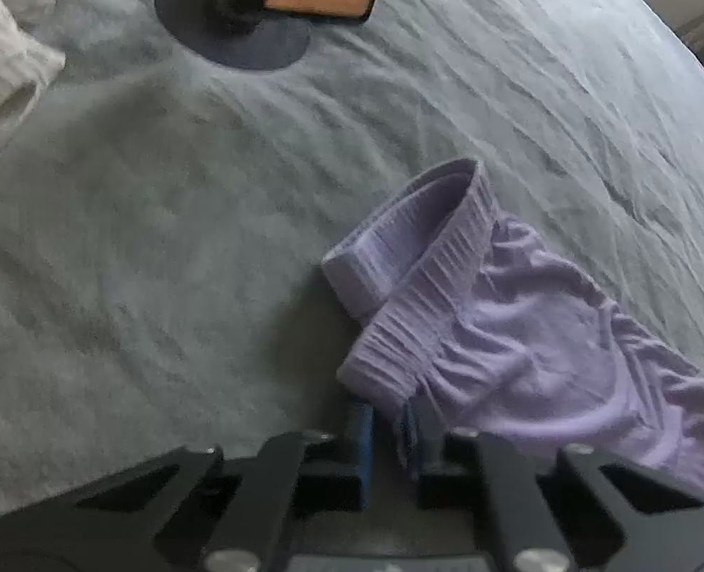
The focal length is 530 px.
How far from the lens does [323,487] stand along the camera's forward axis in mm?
86

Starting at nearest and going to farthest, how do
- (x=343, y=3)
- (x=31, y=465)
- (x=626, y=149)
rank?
(x=31, y=465)
(x=343, y=3)
(x=626, y=149)

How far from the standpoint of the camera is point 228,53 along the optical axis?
0.221 meters

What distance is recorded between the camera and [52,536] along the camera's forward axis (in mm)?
62

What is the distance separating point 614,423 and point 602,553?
0.171 m

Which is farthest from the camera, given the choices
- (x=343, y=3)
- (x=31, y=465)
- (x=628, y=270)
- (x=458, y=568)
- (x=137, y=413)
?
(x=628, y=270)

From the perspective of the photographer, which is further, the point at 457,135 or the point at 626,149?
the point at 626,149

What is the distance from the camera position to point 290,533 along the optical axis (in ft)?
0.224

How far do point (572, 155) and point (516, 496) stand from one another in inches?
12.90

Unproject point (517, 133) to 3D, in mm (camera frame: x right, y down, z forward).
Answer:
(103, -97, 313)

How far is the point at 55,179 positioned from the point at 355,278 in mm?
105

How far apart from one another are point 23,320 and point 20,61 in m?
0.087

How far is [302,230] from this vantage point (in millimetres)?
192

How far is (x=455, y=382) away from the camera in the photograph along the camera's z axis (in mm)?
171

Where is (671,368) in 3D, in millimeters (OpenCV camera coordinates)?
(189, 50, 272)

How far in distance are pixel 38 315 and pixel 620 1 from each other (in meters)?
1.148

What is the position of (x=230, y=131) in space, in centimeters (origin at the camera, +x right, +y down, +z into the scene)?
(-4.8, -5.9, 19.5)

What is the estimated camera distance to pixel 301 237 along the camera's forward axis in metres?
0.189

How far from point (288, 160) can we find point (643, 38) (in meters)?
0.912

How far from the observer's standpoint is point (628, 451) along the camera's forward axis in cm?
21.9

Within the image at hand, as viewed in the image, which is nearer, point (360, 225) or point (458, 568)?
point (458, 568)

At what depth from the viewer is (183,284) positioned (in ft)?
0.515

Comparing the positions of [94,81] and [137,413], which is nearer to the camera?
[137,413]
